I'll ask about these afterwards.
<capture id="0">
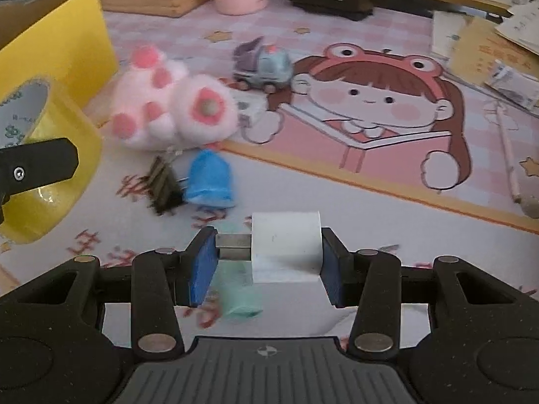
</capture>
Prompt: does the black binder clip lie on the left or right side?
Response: left

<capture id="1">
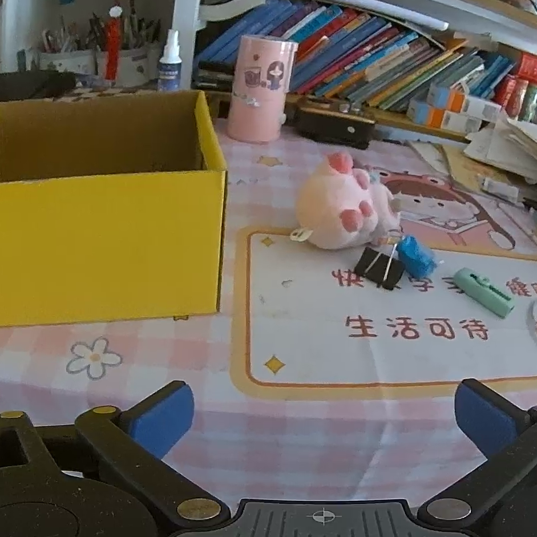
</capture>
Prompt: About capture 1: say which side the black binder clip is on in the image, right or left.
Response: right

